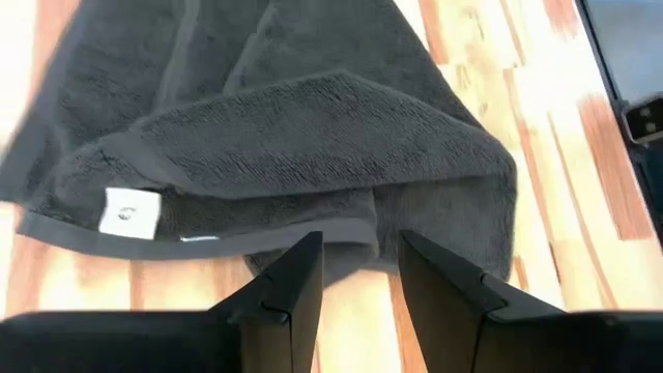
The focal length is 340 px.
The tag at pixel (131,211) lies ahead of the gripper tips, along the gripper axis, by 6 in.
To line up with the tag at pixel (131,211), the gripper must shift left.
